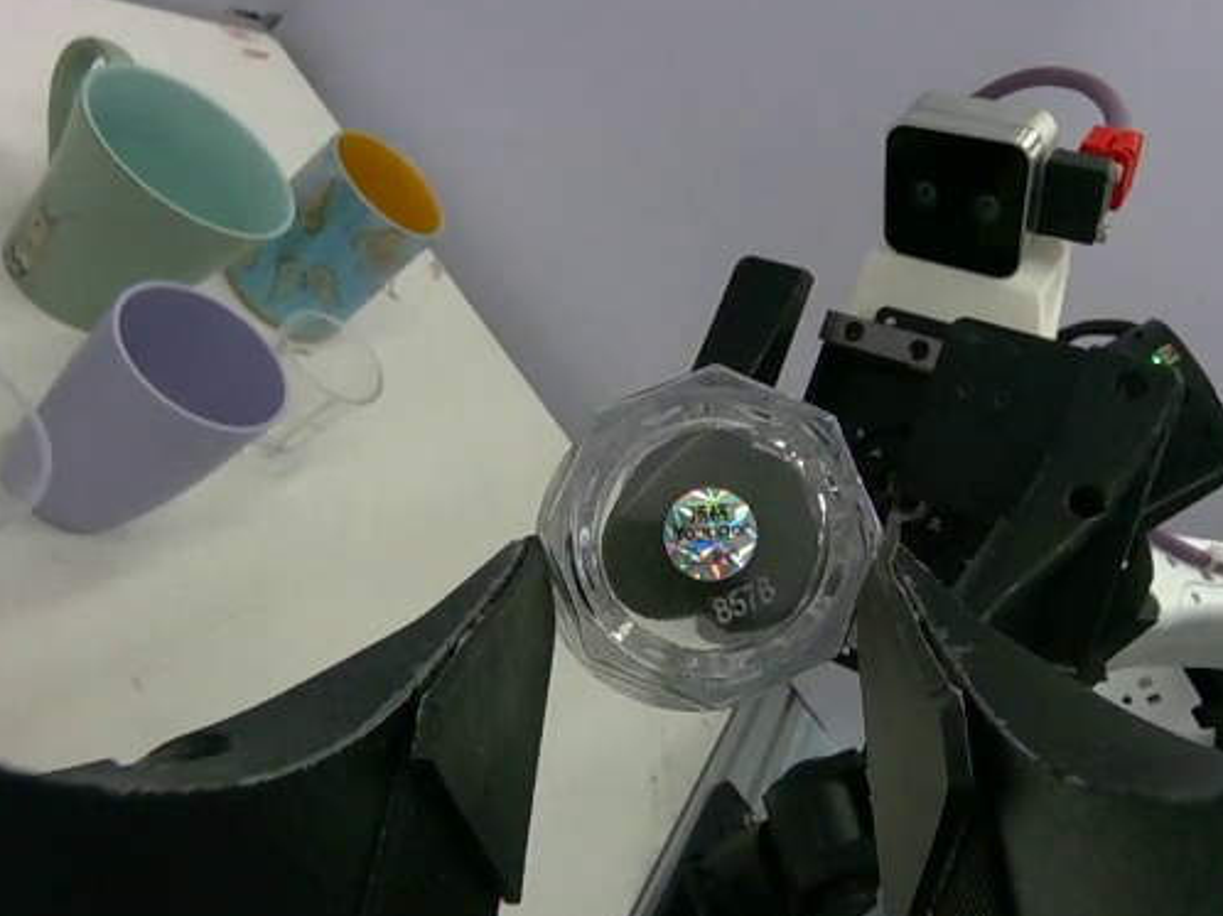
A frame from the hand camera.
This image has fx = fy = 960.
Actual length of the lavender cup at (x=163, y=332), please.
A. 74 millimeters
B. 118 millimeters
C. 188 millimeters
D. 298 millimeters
B.
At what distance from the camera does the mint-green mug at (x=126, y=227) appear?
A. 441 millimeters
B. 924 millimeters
A.
